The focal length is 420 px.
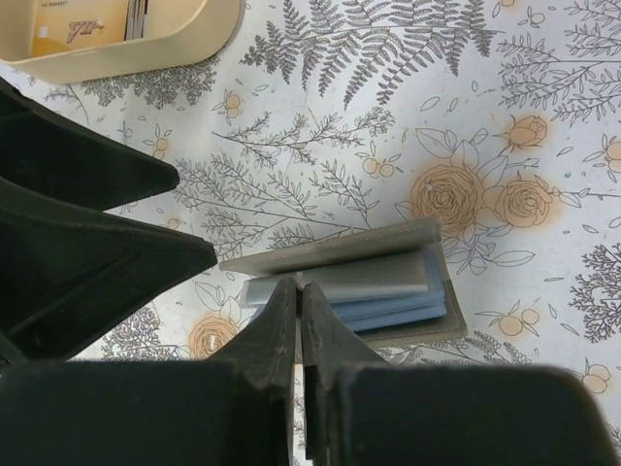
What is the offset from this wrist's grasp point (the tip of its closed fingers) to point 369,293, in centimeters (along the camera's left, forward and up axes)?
(-2.6, 1.2, -0.3)

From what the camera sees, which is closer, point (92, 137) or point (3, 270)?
point (3, 270)

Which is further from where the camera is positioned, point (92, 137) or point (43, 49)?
point (43, 49)

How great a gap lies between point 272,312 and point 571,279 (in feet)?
0.612

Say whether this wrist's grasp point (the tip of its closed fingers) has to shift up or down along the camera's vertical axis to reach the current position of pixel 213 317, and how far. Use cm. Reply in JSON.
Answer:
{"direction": "down", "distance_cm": 3.6}

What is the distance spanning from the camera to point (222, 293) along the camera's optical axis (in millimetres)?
276

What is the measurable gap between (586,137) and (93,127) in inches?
12.88

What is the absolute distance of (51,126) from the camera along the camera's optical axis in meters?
0.187

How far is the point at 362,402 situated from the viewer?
31 mm

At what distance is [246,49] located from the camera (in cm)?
28.5

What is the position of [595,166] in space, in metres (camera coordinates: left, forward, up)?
(-0.150, 0.223, 0.035)

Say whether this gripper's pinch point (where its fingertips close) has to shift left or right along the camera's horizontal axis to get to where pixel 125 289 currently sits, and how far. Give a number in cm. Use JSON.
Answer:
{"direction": "left", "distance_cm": 7.0}

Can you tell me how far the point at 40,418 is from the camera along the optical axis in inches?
1.18

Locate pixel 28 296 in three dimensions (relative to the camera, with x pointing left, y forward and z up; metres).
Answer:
(0.100, 0.145, -0.023)

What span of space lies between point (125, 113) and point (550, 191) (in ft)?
0.941

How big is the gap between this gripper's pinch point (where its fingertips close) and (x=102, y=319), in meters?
0.081

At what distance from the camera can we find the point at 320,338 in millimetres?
90

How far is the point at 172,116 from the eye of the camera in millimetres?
297

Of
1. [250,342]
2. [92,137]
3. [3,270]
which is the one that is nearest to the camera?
[250,342]

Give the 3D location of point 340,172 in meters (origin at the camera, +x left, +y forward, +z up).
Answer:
(-0.018, 0.261, 0.037)

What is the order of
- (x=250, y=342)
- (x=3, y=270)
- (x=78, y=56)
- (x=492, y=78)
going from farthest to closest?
(x=78, y=56) > (x=492, y=78) > (x=3, y=270) > (x=250, y=342)

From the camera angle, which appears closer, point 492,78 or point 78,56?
point 492,78

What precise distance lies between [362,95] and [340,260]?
135 millimetres

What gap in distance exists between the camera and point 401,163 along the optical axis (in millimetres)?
251

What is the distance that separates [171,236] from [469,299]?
16.4 centimetres

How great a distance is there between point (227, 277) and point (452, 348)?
14.5 cm

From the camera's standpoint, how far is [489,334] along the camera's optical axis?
0.756ft
